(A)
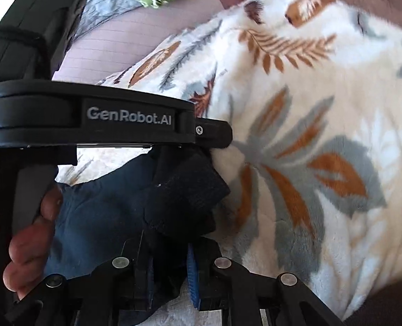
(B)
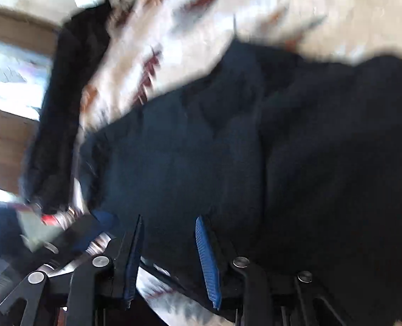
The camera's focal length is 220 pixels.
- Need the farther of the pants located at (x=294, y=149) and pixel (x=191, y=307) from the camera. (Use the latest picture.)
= pixel (x=191, y=307)
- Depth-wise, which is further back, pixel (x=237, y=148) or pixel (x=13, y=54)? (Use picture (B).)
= pixel (x=13, y=54)
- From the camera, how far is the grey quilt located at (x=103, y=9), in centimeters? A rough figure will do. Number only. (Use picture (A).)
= 47
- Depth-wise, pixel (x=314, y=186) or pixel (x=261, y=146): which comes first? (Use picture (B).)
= pixel (x=314, y=186)
